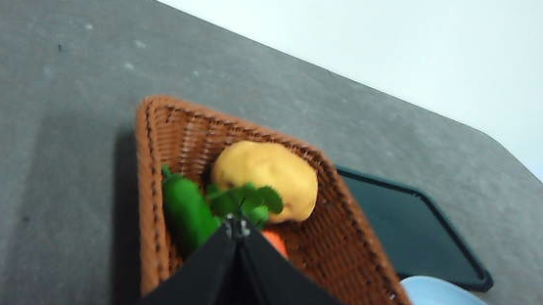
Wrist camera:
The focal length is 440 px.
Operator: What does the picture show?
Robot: A dark gripper is over a brown woven basket holding a yellowish potato-like item, green items and something orange, with a dark tray and a pale blue round dish nearby on a gray surface.
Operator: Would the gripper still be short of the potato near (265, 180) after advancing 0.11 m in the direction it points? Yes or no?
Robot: yes
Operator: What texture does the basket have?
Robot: It has a woven, wicker-like texture.
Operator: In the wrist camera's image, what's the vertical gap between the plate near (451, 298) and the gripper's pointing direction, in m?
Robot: 0.220 m down
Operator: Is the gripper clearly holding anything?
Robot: No, nothing clearly visible.
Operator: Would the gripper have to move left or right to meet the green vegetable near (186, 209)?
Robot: left
